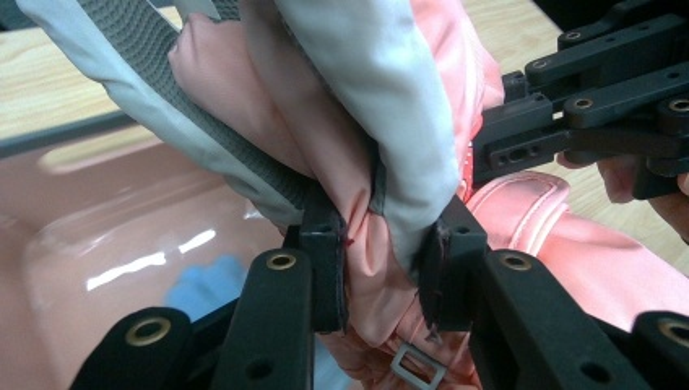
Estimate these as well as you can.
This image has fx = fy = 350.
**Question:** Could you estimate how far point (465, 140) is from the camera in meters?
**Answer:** about 0.090 metres

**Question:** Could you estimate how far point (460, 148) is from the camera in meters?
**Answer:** about 0.090 metres

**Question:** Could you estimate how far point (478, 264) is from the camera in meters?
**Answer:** about 0.078 metres

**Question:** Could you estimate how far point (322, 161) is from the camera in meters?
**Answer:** about 0.083 metres

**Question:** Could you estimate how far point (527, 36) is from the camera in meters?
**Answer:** about 0.525 metres

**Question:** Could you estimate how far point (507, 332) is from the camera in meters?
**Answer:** about 0.061 metres

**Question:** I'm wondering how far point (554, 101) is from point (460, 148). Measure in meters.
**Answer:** about 0.072 metres

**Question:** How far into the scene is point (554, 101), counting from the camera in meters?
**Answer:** about 0.135 metres

